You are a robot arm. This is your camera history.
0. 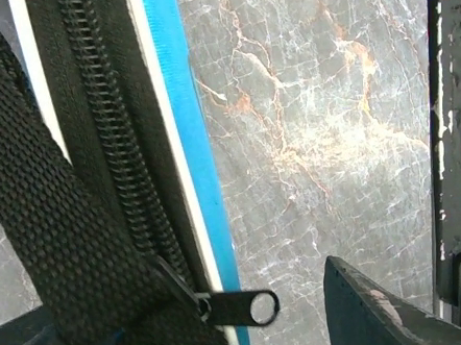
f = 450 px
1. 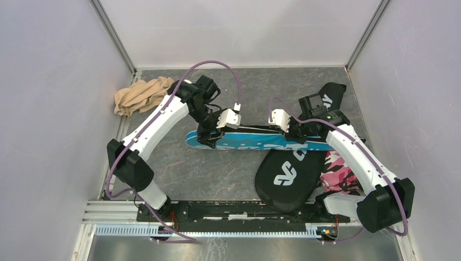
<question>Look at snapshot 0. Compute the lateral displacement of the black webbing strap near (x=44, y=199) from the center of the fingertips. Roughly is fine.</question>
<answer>Relative to the jaws, the side-to-side position of the black webbing strap near (x=44, y=199) is 0.04 m left.</answer>
